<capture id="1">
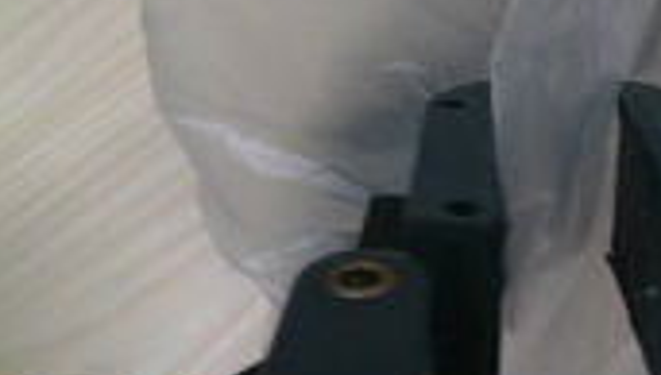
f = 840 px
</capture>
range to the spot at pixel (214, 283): 26 centimetres
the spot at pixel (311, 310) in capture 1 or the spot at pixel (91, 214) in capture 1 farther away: The spot at pixel (91, 214) in capture 1
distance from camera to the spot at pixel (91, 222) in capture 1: 28 centimetres
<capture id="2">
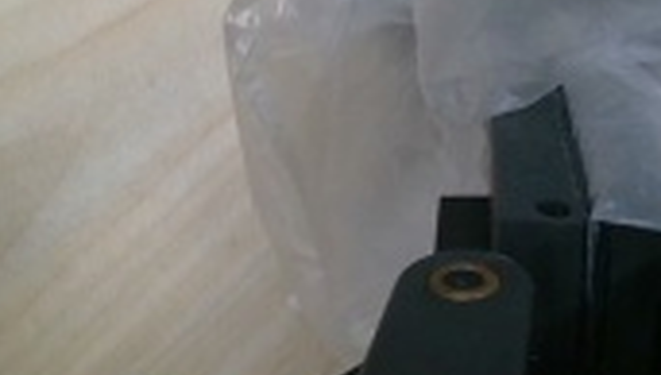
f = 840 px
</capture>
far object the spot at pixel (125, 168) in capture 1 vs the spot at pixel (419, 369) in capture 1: The spot at pixel (125, 168) in capture 1
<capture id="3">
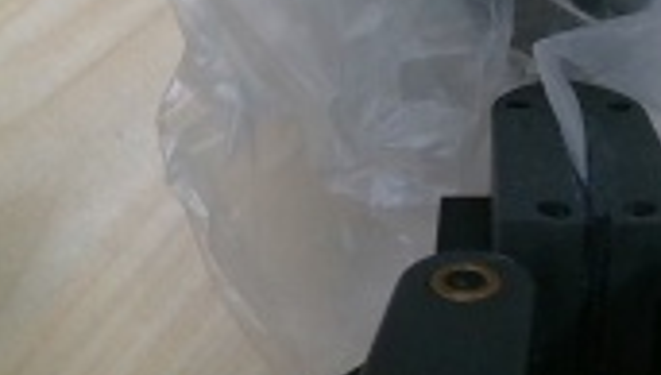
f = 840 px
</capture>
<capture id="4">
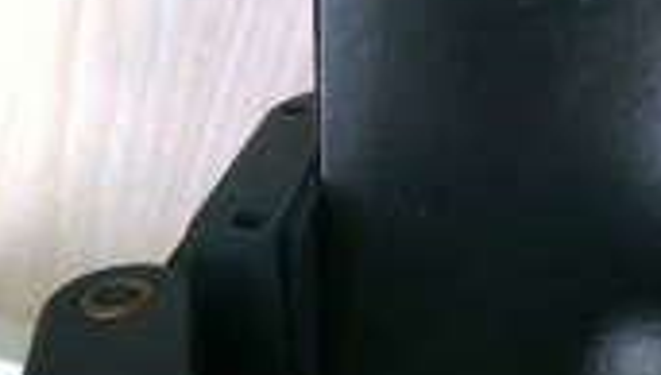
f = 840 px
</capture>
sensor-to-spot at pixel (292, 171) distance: 9 centimetres
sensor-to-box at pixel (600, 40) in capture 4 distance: 8 centimetres
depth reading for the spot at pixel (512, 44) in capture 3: 14 centimetres
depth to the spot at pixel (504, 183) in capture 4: 8 centimetres
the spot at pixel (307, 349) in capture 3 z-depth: 14 centimetres
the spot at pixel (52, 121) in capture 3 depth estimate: 16 centimetres
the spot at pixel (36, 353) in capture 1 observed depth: 25 centimetres
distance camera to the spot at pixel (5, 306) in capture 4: 28 centimetres
